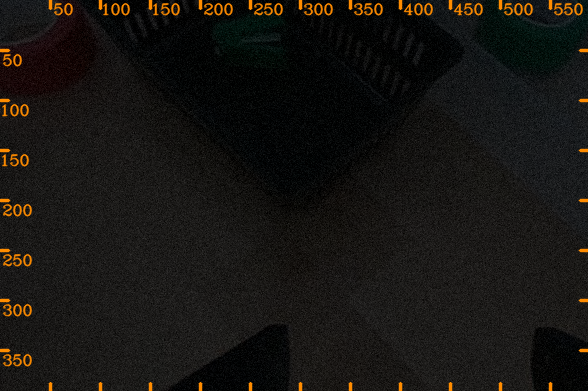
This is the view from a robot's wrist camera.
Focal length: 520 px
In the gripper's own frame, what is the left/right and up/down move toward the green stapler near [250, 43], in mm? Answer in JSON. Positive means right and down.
{"right_mm": -73, "down_mm": -67}
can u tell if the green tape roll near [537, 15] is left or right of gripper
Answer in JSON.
{"answer": "right"}
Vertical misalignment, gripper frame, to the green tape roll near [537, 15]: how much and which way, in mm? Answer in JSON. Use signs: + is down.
{"down_mm": -85}
